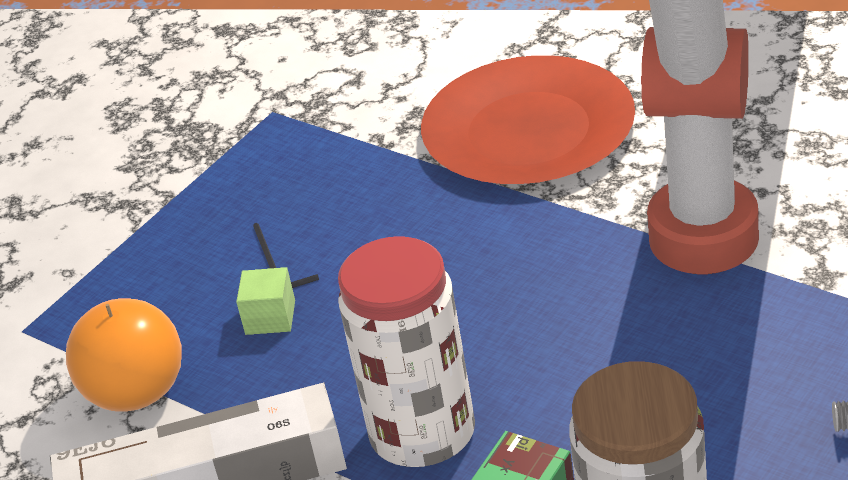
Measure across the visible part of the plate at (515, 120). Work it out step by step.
Physical size ≈ 16.9 cm
Endpoints: (421, 130), (634, 109)
Size in the image = √((634 - 421)² + (130 - 109)²) = 214 px
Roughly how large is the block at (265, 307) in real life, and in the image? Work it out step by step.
Physical size ≈ 4.6 cm
Endpoints: (263, 269), (267, 332)
Size in the image = √((267 - 263)² + (332 - 269)²) = 63 px
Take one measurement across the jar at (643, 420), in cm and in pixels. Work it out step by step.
Physical size ≈ 7.5 cm
Endpoints: (571, 420), (702, 420)
Size in the image = 702 - 571 = 131 px
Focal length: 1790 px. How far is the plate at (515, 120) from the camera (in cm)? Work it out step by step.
Distance = focal length · physical size / size in the image = 1790 · 16.9 / 214 = 141.4 cm
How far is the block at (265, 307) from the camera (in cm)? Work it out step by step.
Distance = focal length · physical size / size in the image = 1790 · 4.6 / 63 = 130.7 cm
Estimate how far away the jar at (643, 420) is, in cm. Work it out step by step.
Distance = focal length · physical size / size in the image = 1790 · 7.5 / 131 = 102.5 cm
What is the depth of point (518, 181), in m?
1.358
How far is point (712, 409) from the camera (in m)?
1.170
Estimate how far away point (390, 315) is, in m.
1.078
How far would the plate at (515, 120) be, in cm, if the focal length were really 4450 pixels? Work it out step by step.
Distance = focal length · physical size / size in the image = 4450 · 16.9 / 214 = 351.4 cm
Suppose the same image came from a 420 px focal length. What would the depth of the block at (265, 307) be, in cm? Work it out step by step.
Distance = focal length · physical size / size in the image = 420 · 4.6 / 63 = 30.7 cm
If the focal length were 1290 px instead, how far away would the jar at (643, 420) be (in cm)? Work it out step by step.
Distance = focal length · physical size / size in the image = 1290 · 7.5 / 131 = 73.9 cm
